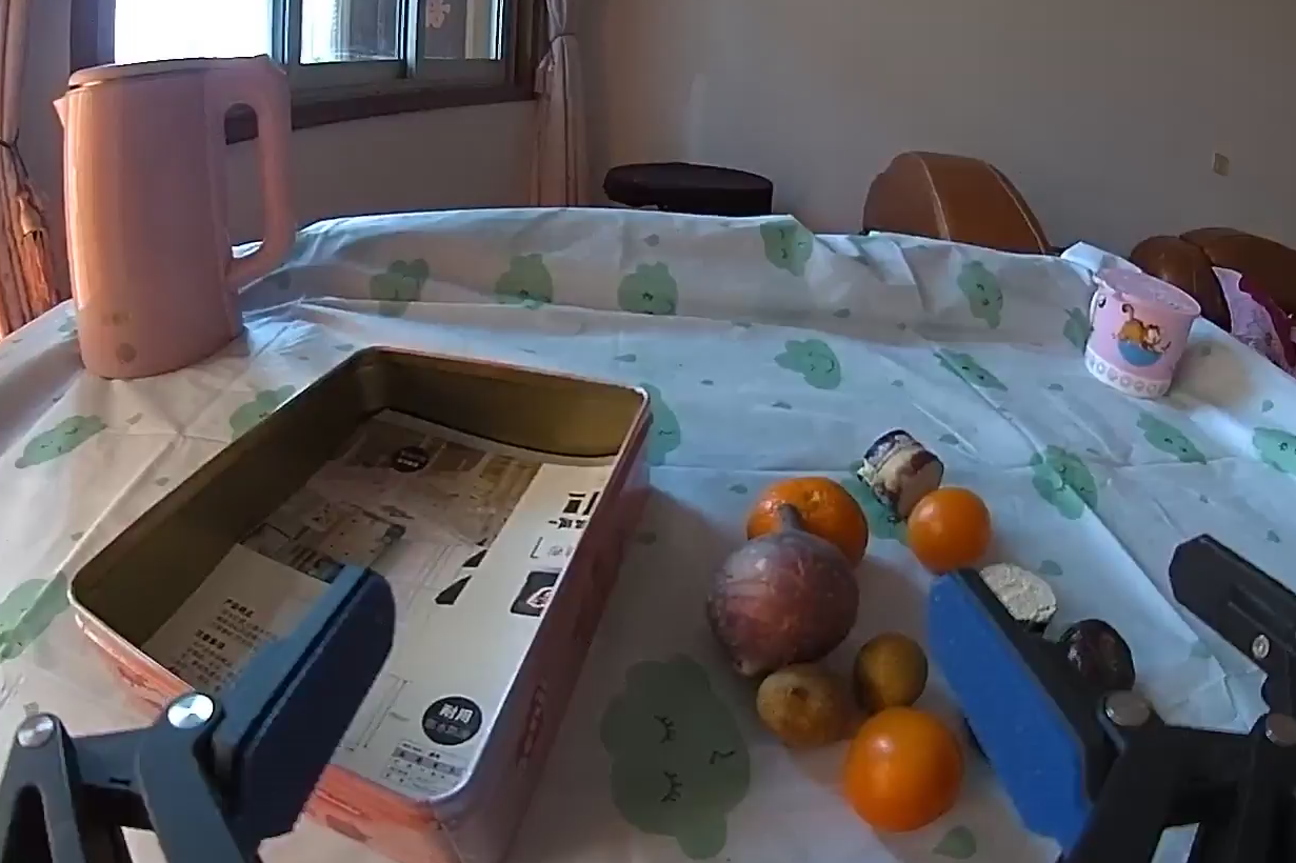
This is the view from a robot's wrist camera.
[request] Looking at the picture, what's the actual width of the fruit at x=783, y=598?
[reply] ~4.6 cm.
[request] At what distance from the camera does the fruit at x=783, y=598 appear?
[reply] ~17.8 cm.
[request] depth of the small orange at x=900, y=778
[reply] ~13.6 cm.
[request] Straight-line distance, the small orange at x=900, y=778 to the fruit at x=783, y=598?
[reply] ~6.4 cm.
